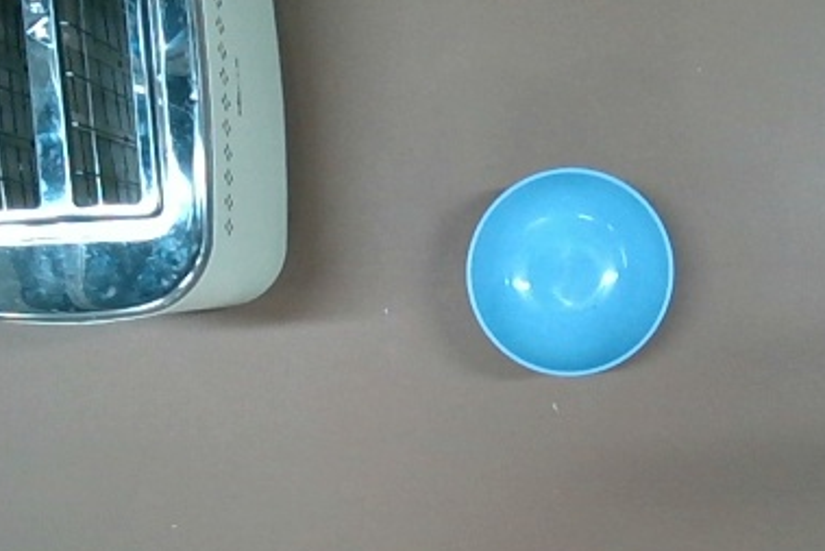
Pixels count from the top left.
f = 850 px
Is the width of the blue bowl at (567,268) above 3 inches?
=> yep
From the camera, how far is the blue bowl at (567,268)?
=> Depth: 59.4 centimetres.
